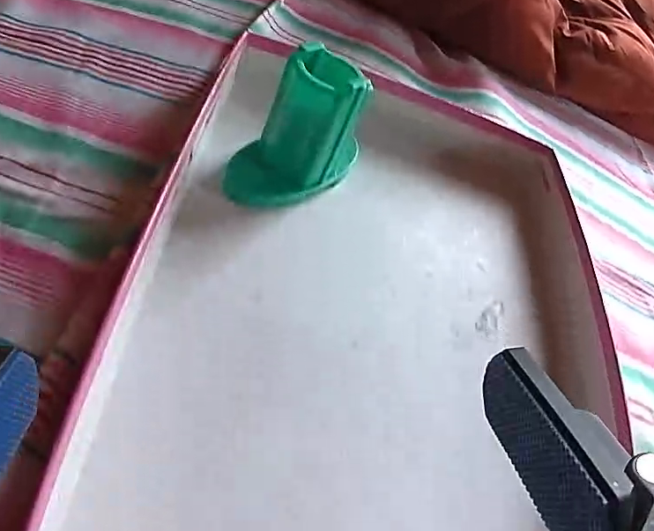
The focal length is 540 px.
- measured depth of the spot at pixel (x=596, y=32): 409mm
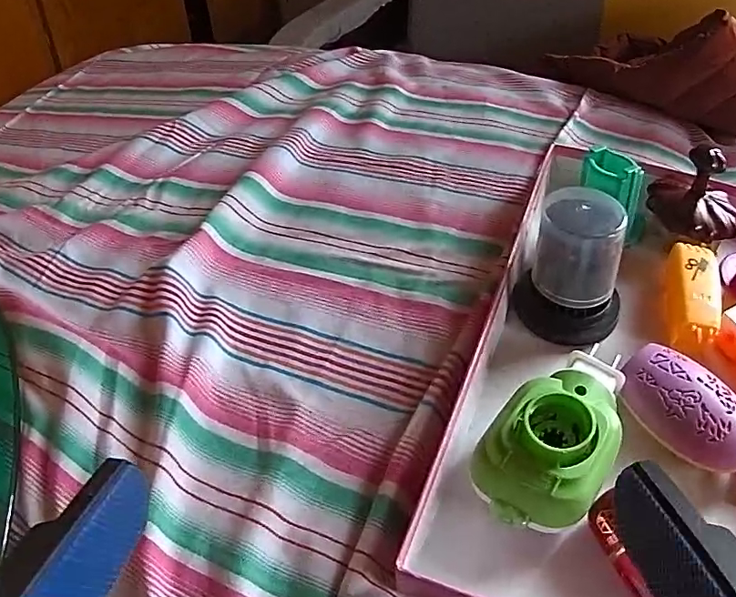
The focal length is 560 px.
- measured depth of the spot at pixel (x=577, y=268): 249mm
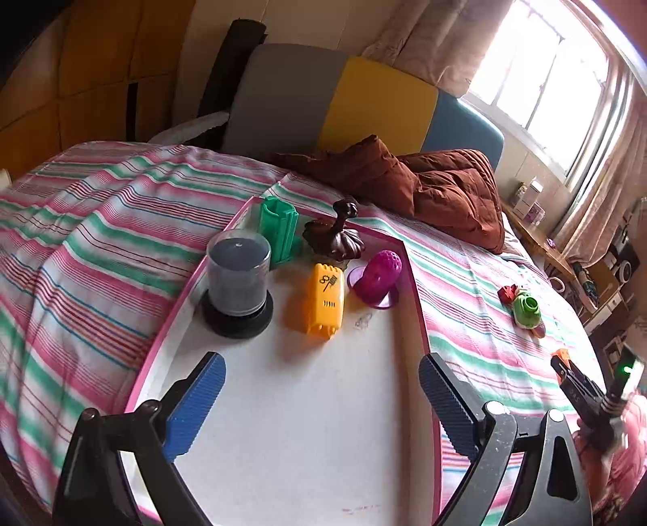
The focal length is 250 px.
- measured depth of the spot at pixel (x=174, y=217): 256mm
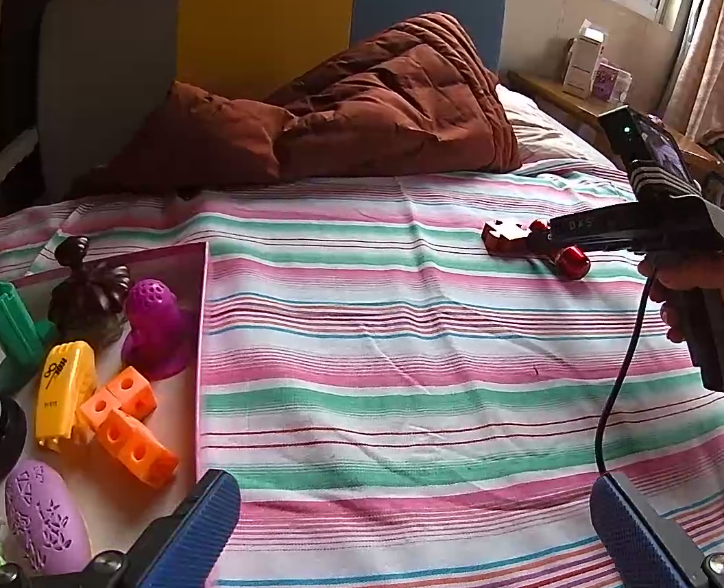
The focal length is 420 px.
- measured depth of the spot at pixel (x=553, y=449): 209mm
